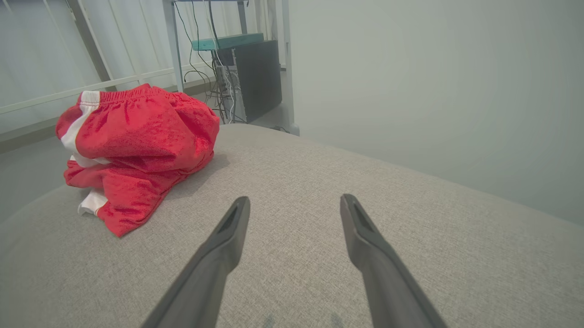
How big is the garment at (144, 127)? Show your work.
Actual size ≈ 17.3 cm
Endpoints: (82, 187), (181, 93)
Apparent size = √((181 − 82)² + (187 − 93)²) = 137 px
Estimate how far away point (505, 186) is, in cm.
48.7
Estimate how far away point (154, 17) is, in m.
1.728
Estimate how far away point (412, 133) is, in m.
0.574
